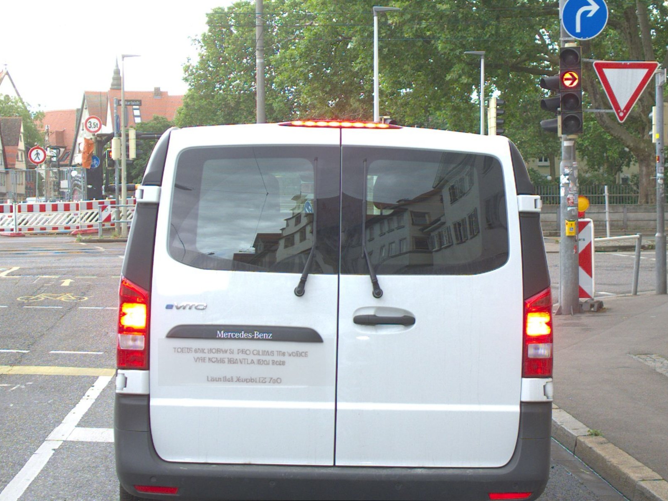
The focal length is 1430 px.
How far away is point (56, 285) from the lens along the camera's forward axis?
22129 millimetres

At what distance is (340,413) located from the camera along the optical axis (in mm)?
5716

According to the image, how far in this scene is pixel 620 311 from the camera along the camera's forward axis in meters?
18.7

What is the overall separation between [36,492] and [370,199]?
3.09 m

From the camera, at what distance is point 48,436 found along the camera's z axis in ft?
30.5

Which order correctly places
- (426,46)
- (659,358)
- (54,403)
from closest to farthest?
(54,403)
(659,358)
(426,46)

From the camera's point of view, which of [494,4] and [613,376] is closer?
[613,376]

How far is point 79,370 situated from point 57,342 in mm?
2214

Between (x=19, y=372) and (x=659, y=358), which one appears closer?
(x=19, y=372)

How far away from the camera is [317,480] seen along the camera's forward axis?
18.6 ft

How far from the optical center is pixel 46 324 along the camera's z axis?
1643cm

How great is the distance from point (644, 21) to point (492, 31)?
27.9ft

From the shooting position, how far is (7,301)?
63.1 ft

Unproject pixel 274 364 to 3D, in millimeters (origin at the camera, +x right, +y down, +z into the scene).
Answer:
(-237, 450, 5676)

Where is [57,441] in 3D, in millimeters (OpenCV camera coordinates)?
(-1774, 1221, 9160)

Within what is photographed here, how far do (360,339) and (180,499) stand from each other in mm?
950

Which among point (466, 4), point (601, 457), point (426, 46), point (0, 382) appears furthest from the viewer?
point (426, 46)

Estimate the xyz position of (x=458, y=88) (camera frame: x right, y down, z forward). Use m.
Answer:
(4.59, -5.93, 52.68)

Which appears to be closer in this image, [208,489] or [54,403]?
[208,489]

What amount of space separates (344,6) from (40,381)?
34085 millimetres

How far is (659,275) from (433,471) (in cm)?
2049

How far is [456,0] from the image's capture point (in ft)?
137

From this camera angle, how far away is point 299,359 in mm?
5713
